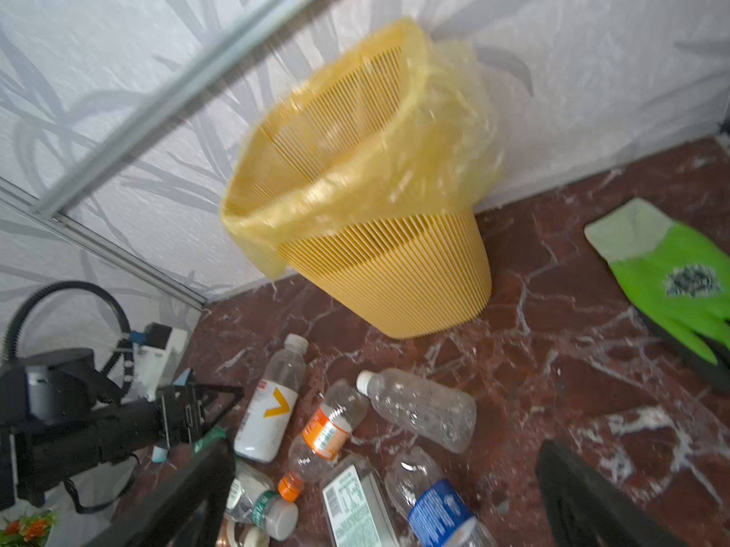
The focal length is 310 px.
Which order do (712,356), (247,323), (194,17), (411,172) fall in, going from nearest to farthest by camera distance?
(411,172)
(712,356)
(194,17)
(247,323)

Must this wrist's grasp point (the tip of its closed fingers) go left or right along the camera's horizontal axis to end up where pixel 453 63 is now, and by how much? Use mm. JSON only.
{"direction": "right", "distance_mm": 67}

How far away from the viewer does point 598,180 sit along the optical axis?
442 mm

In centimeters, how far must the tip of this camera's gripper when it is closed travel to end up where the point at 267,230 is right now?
21.8

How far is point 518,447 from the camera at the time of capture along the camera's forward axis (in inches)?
13.08

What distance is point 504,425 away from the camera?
0.351 m

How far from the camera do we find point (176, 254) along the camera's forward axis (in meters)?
0.820

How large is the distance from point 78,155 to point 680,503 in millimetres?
967

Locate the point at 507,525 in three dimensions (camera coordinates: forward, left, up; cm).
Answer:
(30.5, -14.6, -24.1)

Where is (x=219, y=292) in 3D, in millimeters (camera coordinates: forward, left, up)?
(925, 421, -52)

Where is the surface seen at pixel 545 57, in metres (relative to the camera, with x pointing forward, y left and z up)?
(0.392, -0.236, 0.264)

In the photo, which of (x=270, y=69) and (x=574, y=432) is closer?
(x=574, y=432)

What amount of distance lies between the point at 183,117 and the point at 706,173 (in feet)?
2.472

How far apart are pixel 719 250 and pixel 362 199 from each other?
1.258 feet

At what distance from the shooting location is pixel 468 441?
0.326 m

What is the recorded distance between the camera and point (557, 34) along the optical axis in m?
0.372

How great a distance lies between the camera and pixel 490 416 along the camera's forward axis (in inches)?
14.32

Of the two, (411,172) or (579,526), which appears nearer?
(579,526)

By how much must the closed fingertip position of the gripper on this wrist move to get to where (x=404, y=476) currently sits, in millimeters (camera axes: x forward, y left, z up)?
(243, -40, -159)

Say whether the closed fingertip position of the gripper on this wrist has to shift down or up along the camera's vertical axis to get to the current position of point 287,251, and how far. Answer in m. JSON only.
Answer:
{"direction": "up", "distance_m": 0.071}

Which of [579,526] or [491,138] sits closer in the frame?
[579,526]

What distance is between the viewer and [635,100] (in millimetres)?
413

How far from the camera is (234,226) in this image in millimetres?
291

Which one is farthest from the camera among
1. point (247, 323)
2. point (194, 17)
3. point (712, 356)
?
point (247, 323)

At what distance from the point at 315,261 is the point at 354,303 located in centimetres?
10.3

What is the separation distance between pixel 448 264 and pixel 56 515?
757 mm

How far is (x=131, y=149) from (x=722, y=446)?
87.9 centimetres
